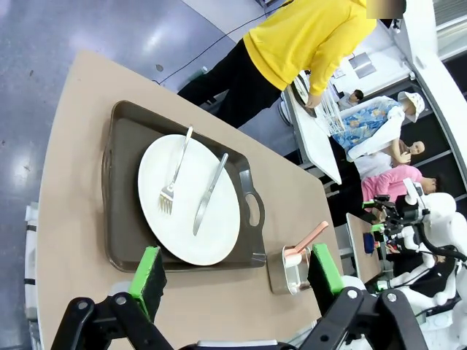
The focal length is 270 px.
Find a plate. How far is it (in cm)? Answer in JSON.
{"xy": [214, 240], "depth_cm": 50.1}
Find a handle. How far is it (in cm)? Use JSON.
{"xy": [190, 129], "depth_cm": 52.0}
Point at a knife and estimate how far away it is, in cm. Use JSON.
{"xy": [205, 200], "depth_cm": 52.2}
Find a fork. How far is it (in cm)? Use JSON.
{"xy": [166, 197], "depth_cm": 45.0}
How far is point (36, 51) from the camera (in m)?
1.064
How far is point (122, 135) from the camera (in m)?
0.429
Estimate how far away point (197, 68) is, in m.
2.357
